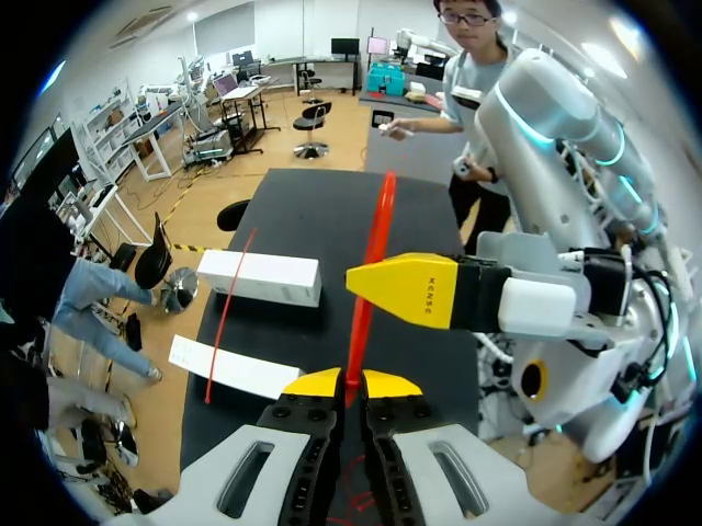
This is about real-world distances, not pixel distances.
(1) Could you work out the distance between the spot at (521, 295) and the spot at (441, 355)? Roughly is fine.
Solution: 0.48 metres
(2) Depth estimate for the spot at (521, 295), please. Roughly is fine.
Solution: 0.07 metres
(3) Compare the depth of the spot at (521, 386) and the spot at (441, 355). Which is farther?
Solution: the spot at (441, 355)
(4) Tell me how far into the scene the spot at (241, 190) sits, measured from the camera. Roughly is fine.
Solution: 1.91 metres
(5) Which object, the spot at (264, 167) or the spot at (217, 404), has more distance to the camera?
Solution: the spot at (264, 167)
